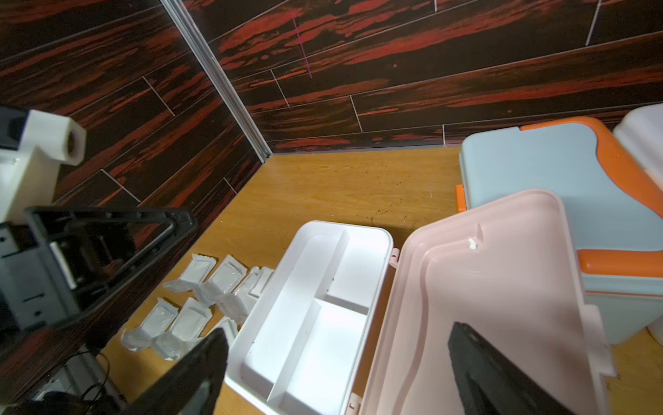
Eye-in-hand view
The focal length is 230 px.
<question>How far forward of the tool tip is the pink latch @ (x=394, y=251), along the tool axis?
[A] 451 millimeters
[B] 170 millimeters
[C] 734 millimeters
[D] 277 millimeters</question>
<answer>B</answer>
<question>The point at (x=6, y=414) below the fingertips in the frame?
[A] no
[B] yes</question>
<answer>B</answer>
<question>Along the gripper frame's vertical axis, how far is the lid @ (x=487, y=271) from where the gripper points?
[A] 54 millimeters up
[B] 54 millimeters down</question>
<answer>B</answer>
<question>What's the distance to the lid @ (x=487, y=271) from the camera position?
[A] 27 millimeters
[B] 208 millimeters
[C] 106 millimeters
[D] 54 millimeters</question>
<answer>B</answer>
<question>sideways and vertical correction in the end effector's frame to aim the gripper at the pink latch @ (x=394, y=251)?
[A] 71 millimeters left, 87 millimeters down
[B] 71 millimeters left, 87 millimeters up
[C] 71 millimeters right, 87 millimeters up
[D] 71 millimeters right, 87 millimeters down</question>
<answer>D</answer>
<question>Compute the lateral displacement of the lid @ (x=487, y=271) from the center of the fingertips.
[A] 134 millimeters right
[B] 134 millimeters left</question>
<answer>A</answer>
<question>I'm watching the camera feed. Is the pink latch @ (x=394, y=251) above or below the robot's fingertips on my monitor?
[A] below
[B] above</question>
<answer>B</answer>
